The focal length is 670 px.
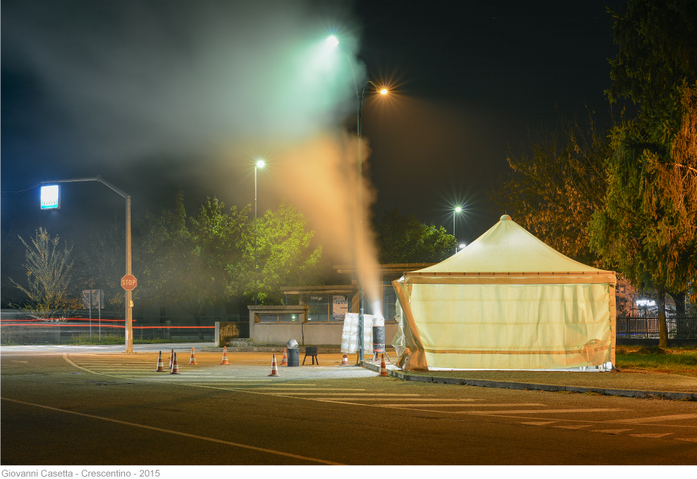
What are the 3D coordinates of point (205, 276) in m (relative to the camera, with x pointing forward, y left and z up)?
(51.69, 10.93, -2.86)

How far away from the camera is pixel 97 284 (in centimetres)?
5822

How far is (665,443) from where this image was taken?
7.88m

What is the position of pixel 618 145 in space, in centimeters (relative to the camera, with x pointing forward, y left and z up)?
(2064, -827, 288)

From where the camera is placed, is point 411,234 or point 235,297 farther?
point 411,234

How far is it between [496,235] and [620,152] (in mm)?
4931

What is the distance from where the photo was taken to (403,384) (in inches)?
609

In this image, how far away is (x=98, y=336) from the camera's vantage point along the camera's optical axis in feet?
150

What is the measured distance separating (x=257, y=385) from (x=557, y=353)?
8086 mm

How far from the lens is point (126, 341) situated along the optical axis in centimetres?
3089

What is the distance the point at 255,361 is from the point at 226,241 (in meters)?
29.0

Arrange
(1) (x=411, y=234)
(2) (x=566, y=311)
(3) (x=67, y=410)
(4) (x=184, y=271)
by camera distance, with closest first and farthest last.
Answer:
(3) (x=67, y=410), (2) (x=566, y=311), (4) (x=184, y=271), (1) (x=411, y=234)

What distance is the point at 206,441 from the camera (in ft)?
26.2

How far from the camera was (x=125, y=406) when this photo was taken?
11.4 m

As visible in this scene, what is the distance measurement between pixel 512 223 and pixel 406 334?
468cm

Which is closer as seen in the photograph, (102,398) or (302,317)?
(102,398)

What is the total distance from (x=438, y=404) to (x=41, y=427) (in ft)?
20.6

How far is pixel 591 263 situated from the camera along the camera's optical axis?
105ft

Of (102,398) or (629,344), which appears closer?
(102,398)

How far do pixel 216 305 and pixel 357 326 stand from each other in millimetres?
42914

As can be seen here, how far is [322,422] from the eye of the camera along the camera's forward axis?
956 cm

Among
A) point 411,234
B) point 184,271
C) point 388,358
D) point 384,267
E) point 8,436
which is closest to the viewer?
point 8,436

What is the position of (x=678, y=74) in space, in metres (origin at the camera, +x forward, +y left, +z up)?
(20.22, -9.89, 4.95)
